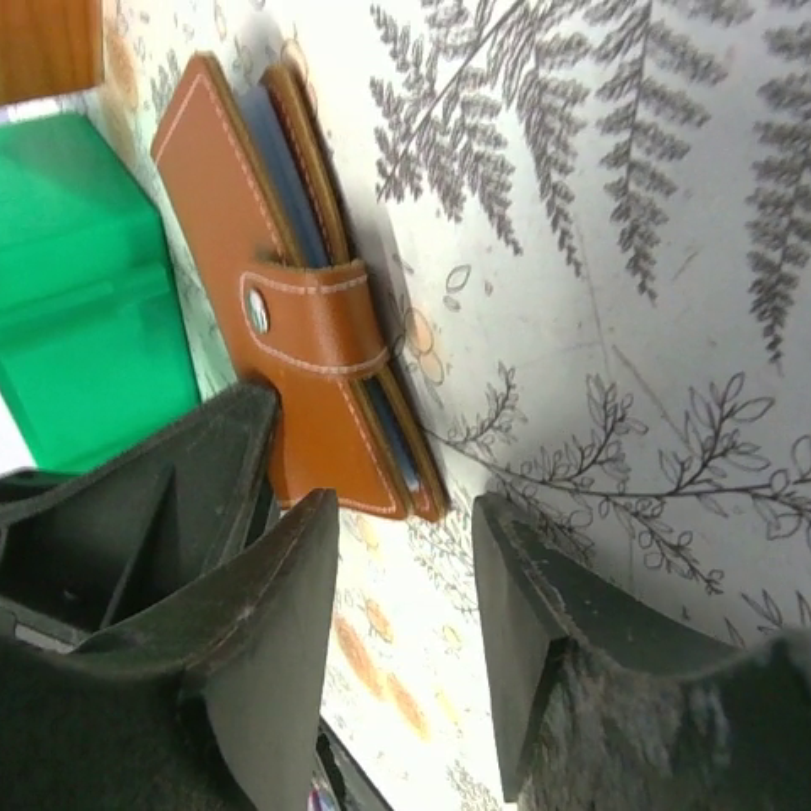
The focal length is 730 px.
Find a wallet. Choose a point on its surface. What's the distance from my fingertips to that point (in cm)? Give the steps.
Where the fingertips would meet: pixel (406, 504), depth: about 14.9 cm
Wallet: pixel (237, 151), depth: about 14.6 cm
Forward = object depth - fingertip depth = 14.6 - 14.9 = -0.3 cm
Right of the fingertips: about -3.4 cm
Down from the fingertips: about -7.1 cm
Total distance = sqrt(forward^2 + right^2 + down^2) = sqrt((-0.3)^2 + (-3.4)^2 + (-7.1)^2) = 7.9 cm
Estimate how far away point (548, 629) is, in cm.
7.7
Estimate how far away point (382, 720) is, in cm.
30.5
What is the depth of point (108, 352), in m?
0.305
